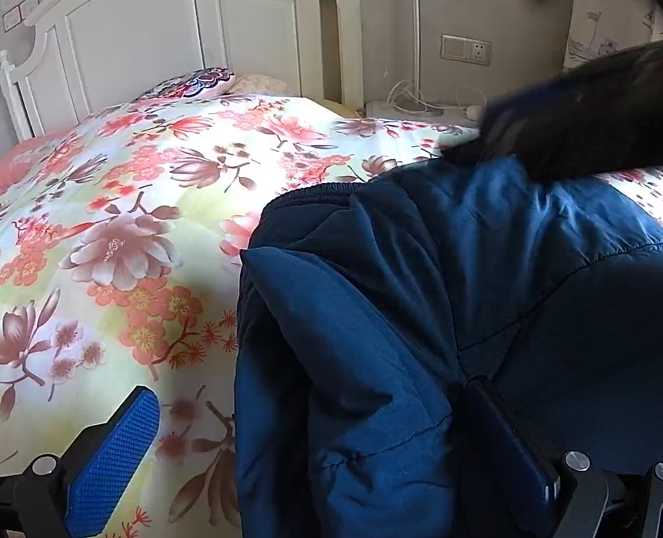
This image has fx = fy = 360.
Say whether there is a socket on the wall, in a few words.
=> Yes, there is one.
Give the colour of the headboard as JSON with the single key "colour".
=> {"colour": "white"}
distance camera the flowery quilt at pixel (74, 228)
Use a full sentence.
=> The camera sees the flowery quilt at pixel (74, 228) at a depth of 23.0 centimetres.
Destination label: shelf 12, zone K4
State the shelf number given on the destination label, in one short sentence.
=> The shelf number is 12.
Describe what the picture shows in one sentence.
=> A dark blue garment lies on a bed with a floral cover, with black and blue gripper parts in the foreground and a headboard behind.
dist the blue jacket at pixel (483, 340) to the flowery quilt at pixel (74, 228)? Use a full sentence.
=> Between the blue jacket at pixel (483, 340) and the flowery quilt at pixel (74, 228), the distance is 28.4 centimetres.
